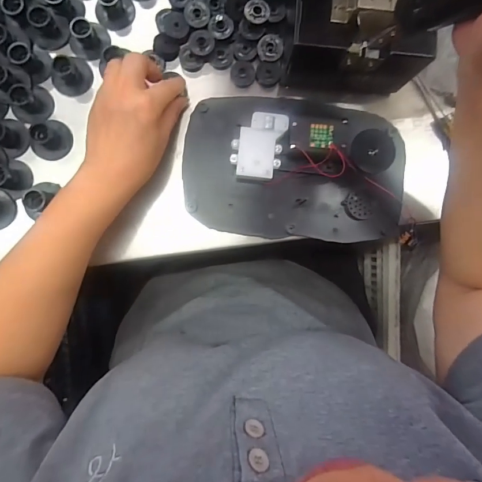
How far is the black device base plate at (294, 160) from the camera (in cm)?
35.3
